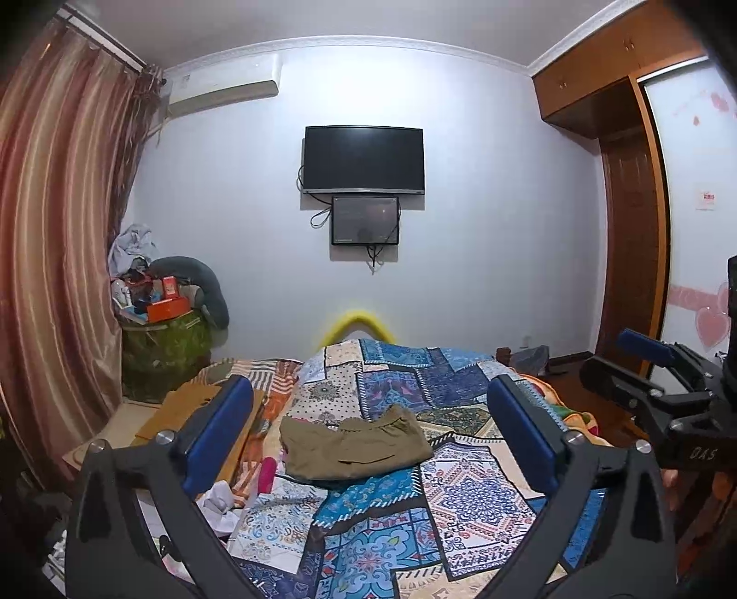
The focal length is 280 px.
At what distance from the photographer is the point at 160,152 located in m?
1.43

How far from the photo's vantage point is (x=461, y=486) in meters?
0.40

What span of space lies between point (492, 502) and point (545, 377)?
5.715ft

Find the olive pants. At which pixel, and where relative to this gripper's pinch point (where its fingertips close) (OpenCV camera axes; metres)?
(353, 449), offset (-0.034, 0.286, 0.403)

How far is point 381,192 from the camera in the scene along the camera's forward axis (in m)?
1.59

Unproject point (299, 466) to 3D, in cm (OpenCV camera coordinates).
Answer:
(-14.7, 35.1, 49.6)

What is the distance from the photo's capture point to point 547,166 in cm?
171.3

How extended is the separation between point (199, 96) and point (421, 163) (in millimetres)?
1586

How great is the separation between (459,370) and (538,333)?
146.0cm

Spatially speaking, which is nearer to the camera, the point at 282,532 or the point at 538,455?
the point at 538,455

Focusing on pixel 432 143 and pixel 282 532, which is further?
pixel 432 143

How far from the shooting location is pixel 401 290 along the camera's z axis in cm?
175.9

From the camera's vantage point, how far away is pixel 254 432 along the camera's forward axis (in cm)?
70.8

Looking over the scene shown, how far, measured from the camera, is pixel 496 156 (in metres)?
1.67

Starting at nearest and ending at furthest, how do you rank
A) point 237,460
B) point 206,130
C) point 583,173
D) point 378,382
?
1. point 237,460
2. point 378,382
3. point 206,130
4. point 583,173

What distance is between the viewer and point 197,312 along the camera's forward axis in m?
1.50

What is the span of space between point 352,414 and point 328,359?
25.9cm

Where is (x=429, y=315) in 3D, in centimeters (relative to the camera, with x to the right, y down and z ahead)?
(38.1, 12.0, 180.8)
